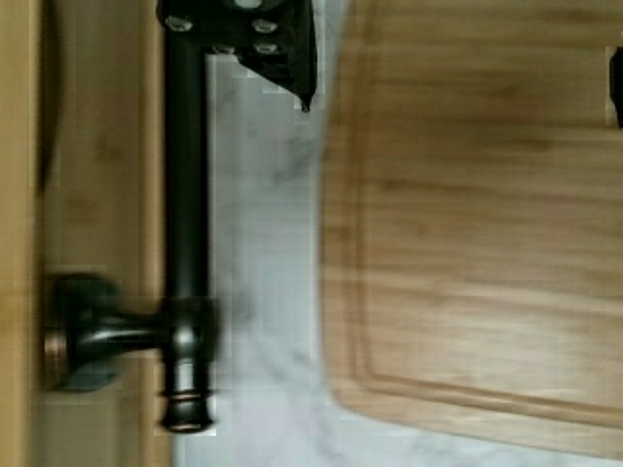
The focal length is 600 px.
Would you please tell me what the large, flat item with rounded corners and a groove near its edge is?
It appears to be a wooden cutting board.
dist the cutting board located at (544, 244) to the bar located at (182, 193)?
0.180 m
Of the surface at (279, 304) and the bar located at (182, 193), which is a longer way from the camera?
the surface at (279, 304)
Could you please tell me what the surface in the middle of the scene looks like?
It is a pale, whitish-grey surface with faint marble-like veining.
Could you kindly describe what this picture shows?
A dark metal bar with a rounded mount and copper-coloured accents runs beside light wood on the left, with a wooden cutting board lying on a marble-look surface to the right and black gripper parts at the edges.
